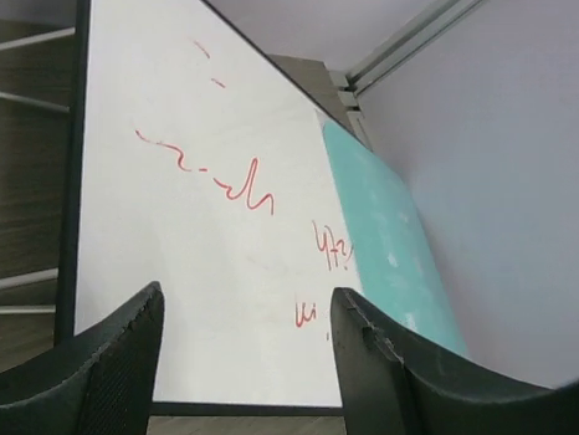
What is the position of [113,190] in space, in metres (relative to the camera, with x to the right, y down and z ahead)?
(-0.079, -0.012, 0.214)

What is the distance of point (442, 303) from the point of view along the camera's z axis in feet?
1.955

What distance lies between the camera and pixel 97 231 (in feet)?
0.649

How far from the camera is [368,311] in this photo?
12.1 centimetres

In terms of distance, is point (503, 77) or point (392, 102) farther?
point (392, 102)

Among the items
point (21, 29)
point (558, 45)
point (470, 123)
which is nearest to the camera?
point (21, 29)

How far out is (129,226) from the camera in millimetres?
215

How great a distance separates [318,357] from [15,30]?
31.8 cm

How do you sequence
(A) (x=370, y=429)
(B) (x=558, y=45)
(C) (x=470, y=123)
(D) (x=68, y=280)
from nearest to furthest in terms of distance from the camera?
(A) (x=370, y=429)
(D) (x=68, y=280)
(B) (x=558, y=45)
(C) (x=470, y=123)

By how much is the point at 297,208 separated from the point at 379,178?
0.754 feet

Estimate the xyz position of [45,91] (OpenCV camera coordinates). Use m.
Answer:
(-0.176, -0.091, 0.344)

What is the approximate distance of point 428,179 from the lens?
2.161ft

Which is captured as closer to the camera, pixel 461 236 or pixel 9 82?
pixel 9 82

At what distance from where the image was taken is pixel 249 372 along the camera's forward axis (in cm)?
24.8

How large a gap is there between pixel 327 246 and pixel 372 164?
0.679 ft

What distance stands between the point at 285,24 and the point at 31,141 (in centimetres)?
29.3

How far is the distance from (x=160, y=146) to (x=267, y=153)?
0.114 meters

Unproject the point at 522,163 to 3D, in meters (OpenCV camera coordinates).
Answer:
(0.267, -0.062, 0.575)

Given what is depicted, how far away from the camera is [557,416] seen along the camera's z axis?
45 millimetres

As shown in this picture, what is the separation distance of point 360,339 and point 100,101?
179 millimetres

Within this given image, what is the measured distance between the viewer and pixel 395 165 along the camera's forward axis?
2.257 ft

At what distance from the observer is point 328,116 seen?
49.9 centimetres

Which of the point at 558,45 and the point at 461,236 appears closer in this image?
the point at 558,45
